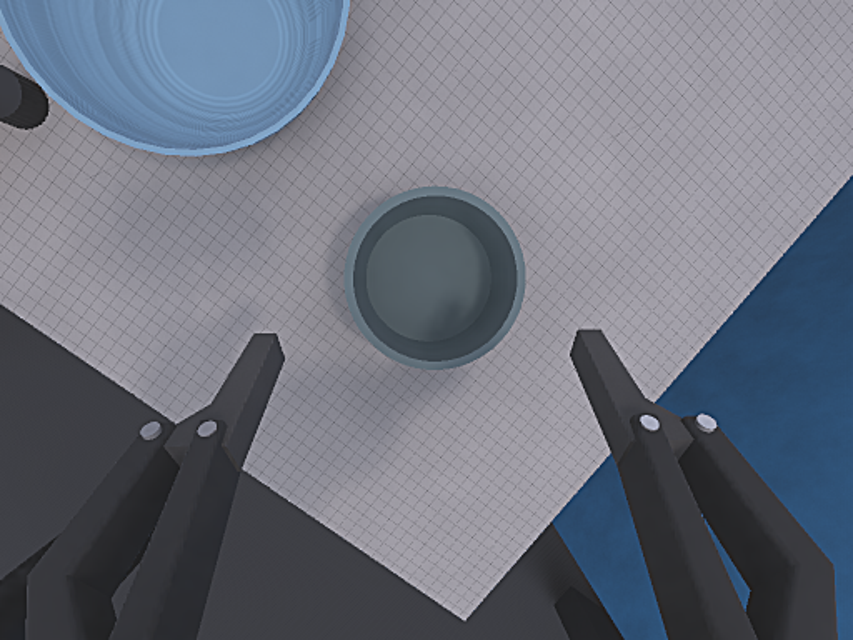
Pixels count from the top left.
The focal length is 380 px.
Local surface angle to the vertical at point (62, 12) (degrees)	37
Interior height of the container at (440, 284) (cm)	4.6
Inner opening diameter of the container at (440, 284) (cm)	8.8
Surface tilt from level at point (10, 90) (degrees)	1
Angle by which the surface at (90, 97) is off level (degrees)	62
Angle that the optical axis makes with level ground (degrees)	82
